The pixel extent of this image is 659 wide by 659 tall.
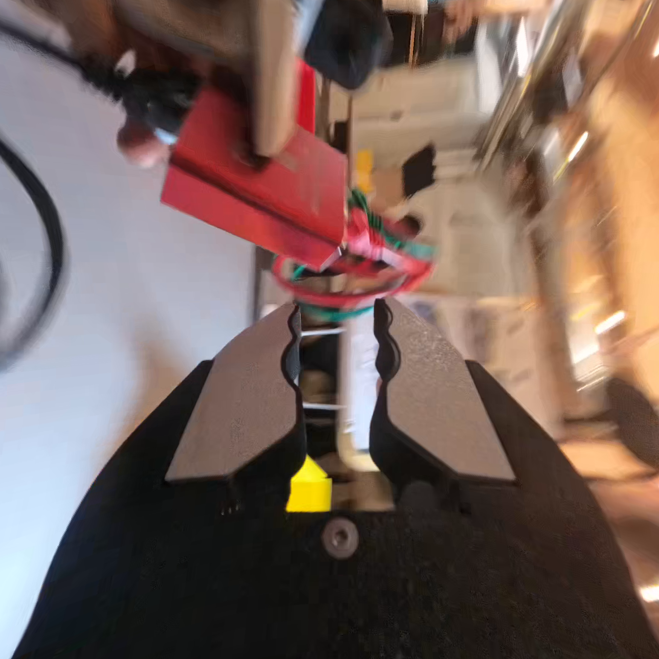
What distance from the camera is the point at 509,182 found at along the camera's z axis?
441.4 centimetres

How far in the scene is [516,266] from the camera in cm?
443.4

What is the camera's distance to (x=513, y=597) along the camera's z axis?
0.043m

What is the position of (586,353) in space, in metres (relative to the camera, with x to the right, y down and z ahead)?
(2.394, 0.216, 2.696)

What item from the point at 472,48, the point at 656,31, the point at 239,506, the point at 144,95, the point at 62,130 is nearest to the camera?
the point at 239,506

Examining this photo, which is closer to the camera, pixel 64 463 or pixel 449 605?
pixel 449 605

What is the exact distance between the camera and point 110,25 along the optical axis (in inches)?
4.82

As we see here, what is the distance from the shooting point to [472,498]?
2.28 inches

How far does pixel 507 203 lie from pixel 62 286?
5834 millimetres

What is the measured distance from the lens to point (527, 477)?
0.061 m

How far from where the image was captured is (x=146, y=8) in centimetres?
9.1

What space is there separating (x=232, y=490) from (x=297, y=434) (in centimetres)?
1.7

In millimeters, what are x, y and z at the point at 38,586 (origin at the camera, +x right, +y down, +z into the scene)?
(-181, 162, 202)

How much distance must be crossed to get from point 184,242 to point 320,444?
72.46 inches

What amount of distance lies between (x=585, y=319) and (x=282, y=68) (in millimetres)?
3565

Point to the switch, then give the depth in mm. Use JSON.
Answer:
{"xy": [253, 194], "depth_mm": 103}

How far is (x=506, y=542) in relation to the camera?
1.90 inches

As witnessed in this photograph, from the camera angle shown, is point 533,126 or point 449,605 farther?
point 533,126
